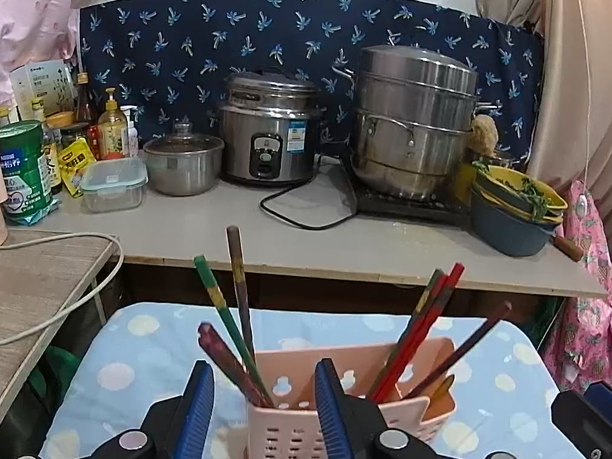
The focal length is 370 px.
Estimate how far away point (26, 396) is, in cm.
51.4
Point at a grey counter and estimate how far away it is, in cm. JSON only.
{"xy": [321, 237], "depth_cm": 69.2}
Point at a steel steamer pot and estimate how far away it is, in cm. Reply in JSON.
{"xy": [413, 121], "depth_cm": 66.4}
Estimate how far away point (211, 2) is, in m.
0.845
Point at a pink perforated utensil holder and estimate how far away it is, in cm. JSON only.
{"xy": [291, 445], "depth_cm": 26.8}
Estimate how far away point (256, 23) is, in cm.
87.6
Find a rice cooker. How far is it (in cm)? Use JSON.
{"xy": [267, 132], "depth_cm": 78.7}
